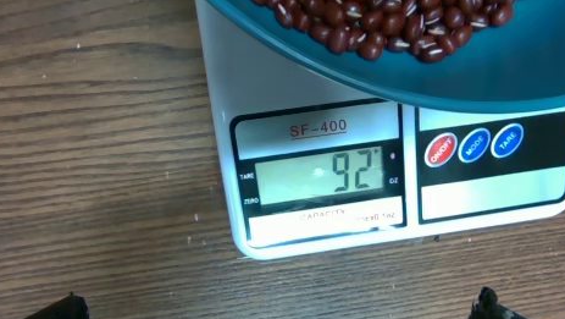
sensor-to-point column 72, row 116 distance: 17.1 centimetres
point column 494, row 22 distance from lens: 13.0 centimetres
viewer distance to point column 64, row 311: 8.4 centimetres
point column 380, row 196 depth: 16.5 centimetres
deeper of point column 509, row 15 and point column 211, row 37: Point column 211, row 37
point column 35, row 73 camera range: 16.9 centimetres
